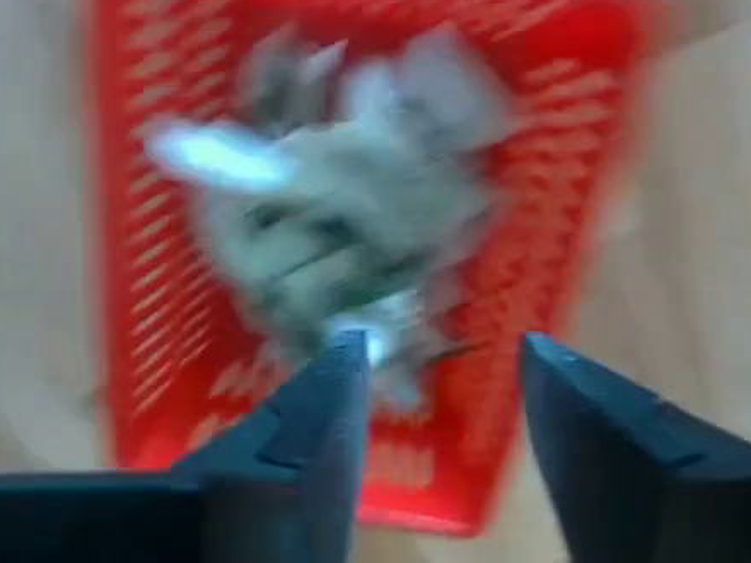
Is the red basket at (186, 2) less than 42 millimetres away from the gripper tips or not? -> Nope
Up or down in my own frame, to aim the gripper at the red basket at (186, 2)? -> Up
